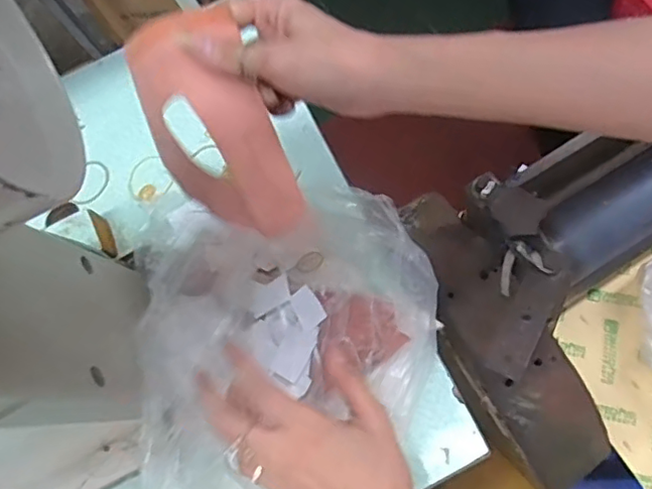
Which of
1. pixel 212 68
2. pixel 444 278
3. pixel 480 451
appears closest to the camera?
pixel 212 68

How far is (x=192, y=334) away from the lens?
1.562ft

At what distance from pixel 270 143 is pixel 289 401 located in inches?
6.20

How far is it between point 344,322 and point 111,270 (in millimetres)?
174

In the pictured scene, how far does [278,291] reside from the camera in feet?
1.60

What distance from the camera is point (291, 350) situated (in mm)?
454

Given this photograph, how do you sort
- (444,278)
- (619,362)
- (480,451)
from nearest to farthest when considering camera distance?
(480,451) → (444,278) → (619,362)

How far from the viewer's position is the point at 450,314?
0.52m

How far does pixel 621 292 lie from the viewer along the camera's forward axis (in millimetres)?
673

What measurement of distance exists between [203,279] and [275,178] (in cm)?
17.5

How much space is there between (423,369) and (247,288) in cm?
16.5

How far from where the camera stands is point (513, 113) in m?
0.33

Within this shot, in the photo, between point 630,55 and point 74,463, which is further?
point 74,463

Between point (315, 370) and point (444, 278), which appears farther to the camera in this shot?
point (444, 278)

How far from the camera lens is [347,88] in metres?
0.34

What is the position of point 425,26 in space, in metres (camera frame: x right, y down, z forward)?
(0.286, -0.626, 1.672)

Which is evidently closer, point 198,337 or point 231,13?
point 231,13

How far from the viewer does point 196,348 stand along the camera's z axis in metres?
0.47

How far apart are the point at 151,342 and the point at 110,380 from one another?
0.209 ft

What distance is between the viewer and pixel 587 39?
11.61 inches

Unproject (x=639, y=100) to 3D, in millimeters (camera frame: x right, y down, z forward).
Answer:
(161, -74, 291)

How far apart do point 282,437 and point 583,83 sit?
264 mm

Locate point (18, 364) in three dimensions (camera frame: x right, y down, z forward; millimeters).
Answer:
(-148, 58, 313)
